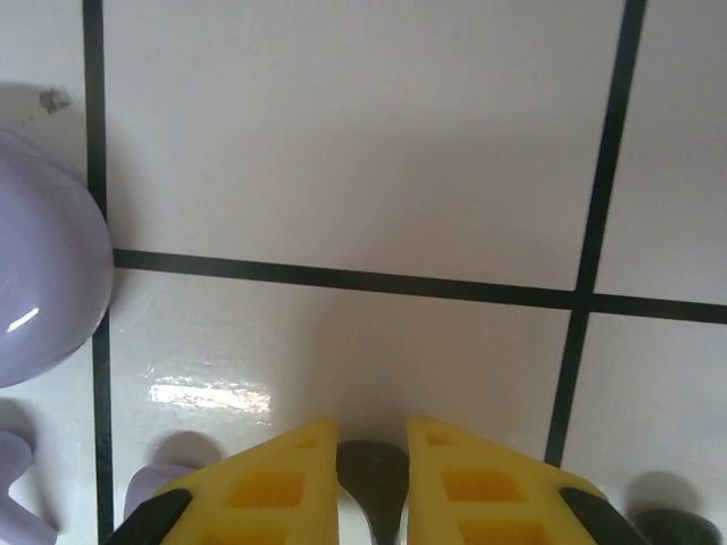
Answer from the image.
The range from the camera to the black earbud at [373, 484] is 94 millimetres.
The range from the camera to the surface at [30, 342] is 79 millimetres.
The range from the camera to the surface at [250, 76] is 85 millimetres.
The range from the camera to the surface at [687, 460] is 95 millimetres.
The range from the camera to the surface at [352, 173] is 87 millimetres.
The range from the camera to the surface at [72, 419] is 100 millimetres.
